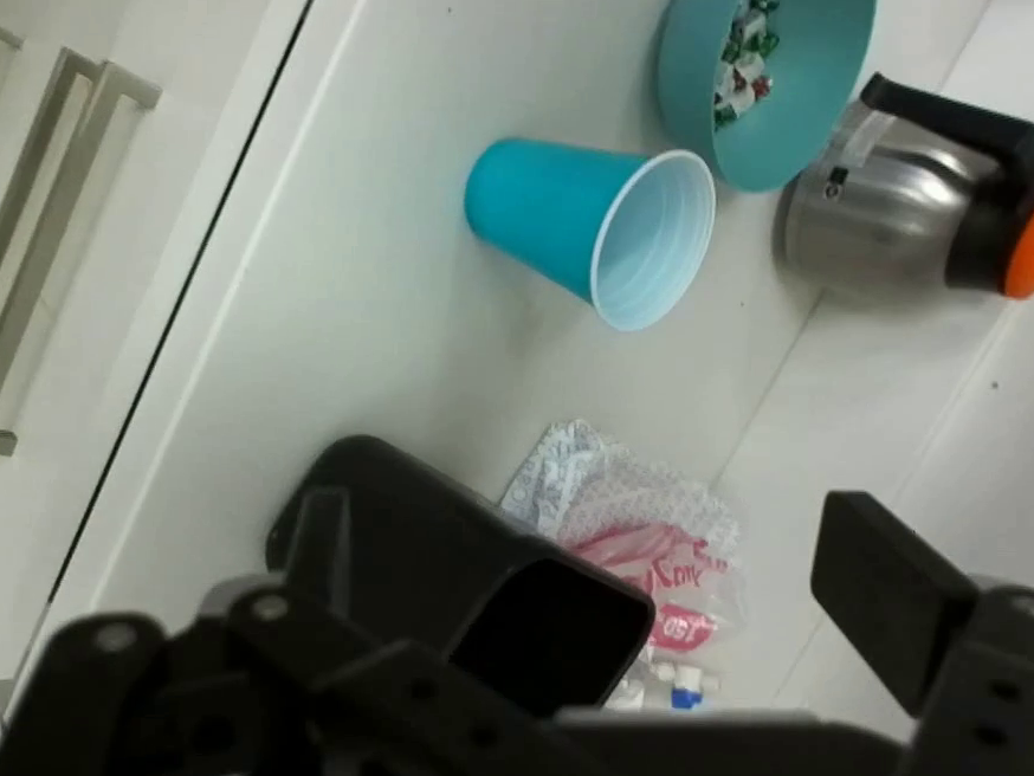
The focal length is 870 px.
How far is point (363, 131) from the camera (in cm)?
45.5
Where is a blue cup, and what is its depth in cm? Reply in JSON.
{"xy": [596, 214], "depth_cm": 43.2}
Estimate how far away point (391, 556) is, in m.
0.454
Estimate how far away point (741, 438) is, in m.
0.913
